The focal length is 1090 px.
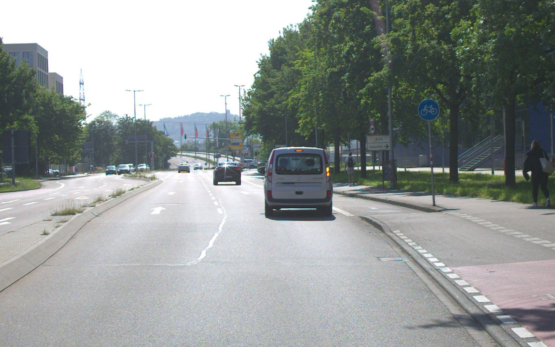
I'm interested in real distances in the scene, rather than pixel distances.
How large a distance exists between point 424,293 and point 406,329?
268 cm

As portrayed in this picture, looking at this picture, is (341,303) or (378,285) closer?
(341,303)

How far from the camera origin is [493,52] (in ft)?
112

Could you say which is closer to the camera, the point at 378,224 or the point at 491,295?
the point at 491,295

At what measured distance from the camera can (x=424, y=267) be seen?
15.2 m

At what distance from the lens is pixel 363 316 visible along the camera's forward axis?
10.5 m

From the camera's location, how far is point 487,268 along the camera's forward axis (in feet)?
46.3

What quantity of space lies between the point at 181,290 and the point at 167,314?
71.2 inches

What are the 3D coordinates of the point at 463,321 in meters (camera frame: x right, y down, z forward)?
(1.72, 1.36, 10.11)

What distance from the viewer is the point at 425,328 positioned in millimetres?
9699

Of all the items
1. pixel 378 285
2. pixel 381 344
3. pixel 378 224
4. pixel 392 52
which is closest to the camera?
pixel 381 344

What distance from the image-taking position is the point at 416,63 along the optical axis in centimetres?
5344

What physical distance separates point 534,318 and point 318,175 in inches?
685

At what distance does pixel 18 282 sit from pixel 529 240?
28.9 ft

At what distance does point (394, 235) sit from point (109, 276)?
8552mm

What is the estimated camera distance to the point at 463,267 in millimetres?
14517

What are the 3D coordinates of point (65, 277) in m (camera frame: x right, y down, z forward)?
(-2.65, 1.30, 13.63)

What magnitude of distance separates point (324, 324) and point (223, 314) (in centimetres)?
110

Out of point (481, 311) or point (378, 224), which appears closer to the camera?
point (481, 311)

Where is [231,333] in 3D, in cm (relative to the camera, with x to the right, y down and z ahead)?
(-40, 137, 937)

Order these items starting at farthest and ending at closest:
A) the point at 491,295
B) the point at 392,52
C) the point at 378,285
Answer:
the point at 392,52
the point at 378,285
the point at 491,295

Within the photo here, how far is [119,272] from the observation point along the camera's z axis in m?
14.2

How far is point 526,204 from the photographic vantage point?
91.6 feet
